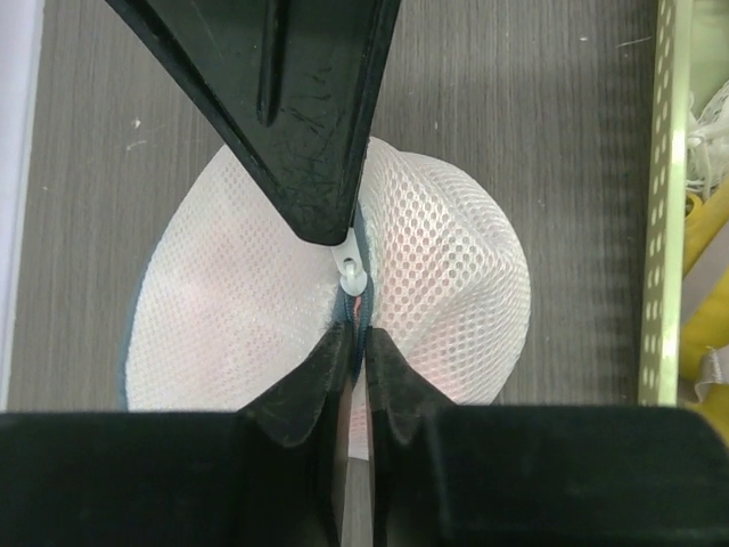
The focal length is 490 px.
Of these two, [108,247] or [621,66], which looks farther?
[108,247]

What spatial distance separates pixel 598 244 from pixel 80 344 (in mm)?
354

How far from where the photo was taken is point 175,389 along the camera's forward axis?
205mm

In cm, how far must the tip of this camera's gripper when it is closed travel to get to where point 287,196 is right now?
5.0

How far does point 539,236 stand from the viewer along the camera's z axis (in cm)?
26.7

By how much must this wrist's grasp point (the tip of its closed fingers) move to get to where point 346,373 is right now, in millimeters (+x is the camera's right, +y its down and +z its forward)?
(-2, 3, -39)

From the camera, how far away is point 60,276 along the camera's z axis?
37.3 centimetres

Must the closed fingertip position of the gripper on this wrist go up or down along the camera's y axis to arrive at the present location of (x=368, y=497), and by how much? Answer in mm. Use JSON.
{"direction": "down", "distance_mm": 110}

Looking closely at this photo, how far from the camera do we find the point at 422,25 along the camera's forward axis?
301mm

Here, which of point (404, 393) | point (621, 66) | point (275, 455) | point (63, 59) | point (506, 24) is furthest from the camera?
point (63, 59)

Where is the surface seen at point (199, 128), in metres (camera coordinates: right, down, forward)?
(-0.116, -0.102, 0.345)

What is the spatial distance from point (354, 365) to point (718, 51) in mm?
249

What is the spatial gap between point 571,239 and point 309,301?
0.513 feet

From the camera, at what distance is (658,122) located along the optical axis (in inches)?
9.01

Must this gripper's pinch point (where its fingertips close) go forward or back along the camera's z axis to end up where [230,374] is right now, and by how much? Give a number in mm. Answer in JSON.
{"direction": "forward", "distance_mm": 48}

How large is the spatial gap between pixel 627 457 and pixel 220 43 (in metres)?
0.10

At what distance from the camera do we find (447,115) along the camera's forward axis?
29.0cm

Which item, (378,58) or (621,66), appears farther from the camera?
(621,66)

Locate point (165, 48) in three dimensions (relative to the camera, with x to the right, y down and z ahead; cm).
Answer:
(-4.1, -4.6, 10.0)

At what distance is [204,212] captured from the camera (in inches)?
8.32

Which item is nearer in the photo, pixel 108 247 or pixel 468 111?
pixel 468 111

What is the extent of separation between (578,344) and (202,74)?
22.4 centimetres

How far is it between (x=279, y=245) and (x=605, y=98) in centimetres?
19.6

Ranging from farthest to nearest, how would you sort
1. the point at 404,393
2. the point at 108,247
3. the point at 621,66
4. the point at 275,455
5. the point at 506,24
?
the point at 108,247 → the point at 506,24 → the point at 621,66 → the point at 404,393 → the point at 275,455

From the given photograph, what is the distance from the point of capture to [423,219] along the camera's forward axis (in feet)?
0.55

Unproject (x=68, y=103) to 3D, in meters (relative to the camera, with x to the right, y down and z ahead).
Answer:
(-0.235, -0.135, 0.388)

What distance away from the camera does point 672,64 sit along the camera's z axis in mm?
180
